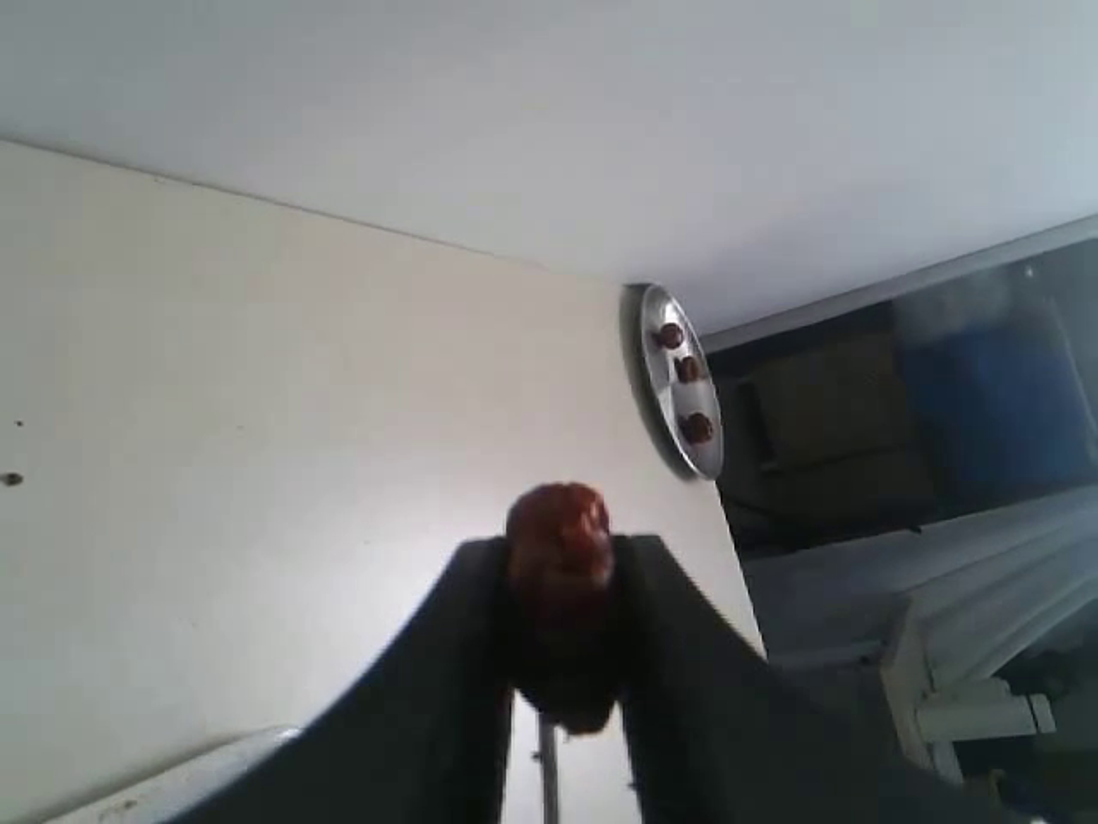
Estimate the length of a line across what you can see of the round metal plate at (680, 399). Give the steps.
Real span ≈ 19.9 cm
Edge pixels: (650, 285), (709, 477)
Apparent span = √((709 − 650)² + (477 − 285)²) = 201 px
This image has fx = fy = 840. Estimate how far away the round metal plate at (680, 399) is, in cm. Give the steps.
Depth = focal length × real span / apparent span = 840 × 19.9 / 201 = 83.2 cm
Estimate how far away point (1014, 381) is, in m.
2.63
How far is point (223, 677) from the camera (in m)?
0.29
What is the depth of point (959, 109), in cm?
57.1
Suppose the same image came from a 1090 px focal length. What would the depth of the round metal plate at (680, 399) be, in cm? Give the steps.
Depth = focal length × real span / apparent span = 1090 × 19.9 / 201 = 107.9 cm
